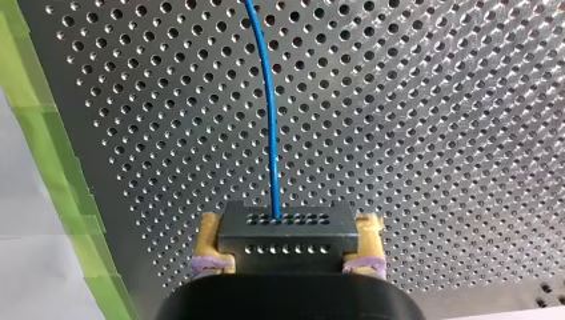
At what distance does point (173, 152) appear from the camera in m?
0.394

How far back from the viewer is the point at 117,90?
1.170 ft

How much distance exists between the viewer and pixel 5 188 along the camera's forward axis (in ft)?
1.349

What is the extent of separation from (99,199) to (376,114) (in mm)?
293

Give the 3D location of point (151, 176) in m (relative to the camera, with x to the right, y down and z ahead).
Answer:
(-0.134, 0.005, 0.404)

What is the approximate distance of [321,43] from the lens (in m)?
0.340

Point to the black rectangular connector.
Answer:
[287, 231]

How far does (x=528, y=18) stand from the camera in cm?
33.3

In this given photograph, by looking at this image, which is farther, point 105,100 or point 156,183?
point 156,183

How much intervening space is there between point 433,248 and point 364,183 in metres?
0.133

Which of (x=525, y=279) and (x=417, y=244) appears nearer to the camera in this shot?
(x=417, y=244)

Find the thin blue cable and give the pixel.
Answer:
(269,114)

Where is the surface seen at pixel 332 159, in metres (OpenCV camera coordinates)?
(0.049, -0.012, 0.405)

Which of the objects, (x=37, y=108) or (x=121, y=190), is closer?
(x=37, y=108)

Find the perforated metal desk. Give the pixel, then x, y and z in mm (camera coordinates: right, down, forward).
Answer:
(432, 134), at (144, -36, 390)

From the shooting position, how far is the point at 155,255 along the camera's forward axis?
463 mm

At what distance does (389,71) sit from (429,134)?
0.078 metres

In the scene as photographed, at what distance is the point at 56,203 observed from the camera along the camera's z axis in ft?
1.374

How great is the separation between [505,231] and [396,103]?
22.1 cm

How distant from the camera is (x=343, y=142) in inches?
15.40
